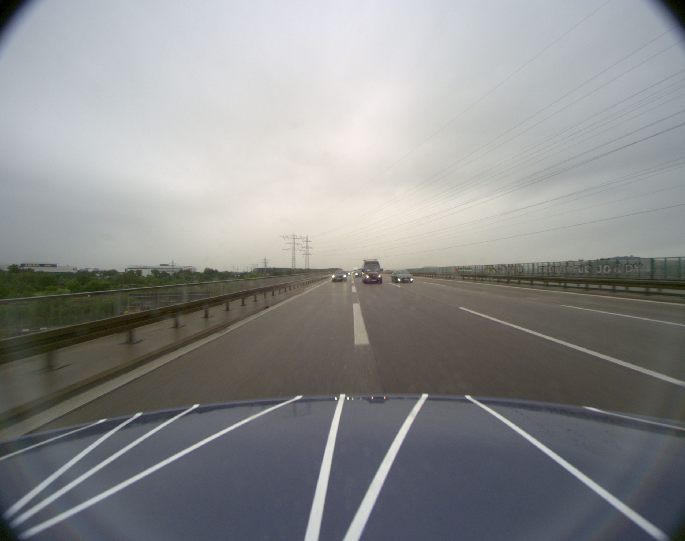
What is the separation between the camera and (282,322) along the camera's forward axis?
802cm

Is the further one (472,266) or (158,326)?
(472,266)

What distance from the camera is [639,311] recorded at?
7938 mm

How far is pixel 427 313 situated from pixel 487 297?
5930 mm

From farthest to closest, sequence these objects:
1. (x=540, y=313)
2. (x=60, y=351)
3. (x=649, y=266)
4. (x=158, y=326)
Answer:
1. (x=649, y=266)
2. (x=540, y=313)
3. (x=158, y=326)
4. (x=60, y=351)

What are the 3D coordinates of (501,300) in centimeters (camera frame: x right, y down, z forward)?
(754, 140, 1154)

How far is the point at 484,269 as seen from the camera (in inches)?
2377

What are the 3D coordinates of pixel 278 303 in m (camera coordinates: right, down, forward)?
(-3.22, 1.65, 12.22)

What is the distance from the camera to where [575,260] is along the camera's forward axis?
117 ft

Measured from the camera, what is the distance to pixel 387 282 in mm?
27910

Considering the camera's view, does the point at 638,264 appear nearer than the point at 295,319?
No

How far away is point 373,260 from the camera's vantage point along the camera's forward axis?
33.1 meters

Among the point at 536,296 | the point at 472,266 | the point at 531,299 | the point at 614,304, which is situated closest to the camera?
the point at 614,304

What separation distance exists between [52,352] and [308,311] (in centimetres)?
701

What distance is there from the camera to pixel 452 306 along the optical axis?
9.95 metres

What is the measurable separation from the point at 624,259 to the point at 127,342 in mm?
45766

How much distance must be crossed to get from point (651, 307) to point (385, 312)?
9.42 metres

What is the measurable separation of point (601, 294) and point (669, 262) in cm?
2494

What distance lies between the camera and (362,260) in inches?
1308

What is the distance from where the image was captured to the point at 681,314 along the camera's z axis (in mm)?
7419

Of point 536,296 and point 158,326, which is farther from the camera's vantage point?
point 536,296

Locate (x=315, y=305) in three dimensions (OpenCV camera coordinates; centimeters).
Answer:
(-130, 167, 1171)

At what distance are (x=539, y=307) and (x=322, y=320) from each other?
820cm
